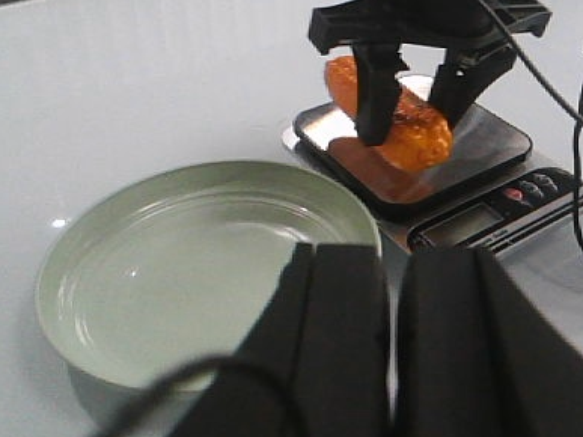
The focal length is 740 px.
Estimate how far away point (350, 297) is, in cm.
9.5
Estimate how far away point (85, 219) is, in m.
0.469
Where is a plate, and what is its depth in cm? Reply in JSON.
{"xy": [158, 281], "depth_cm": 44.9}
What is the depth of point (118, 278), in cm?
44.7
